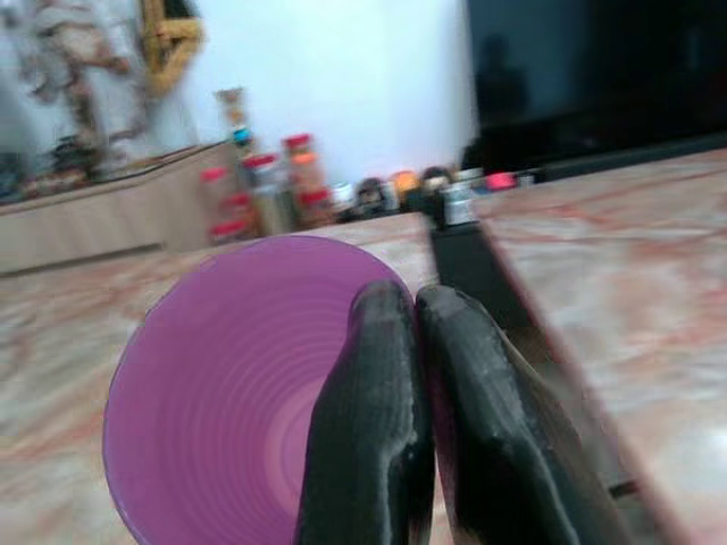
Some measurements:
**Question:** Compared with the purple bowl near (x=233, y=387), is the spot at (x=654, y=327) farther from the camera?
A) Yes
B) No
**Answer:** A)

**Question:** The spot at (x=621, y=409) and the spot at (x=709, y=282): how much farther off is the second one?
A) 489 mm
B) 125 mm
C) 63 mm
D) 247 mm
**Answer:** B)

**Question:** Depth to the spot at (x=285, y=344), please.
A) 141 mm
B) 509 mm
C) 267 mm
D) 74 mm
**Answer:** A)

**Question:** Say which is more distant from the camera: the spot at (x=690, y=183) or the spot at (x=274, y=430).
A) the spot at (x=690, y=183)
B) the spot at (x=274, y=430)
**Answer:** A)

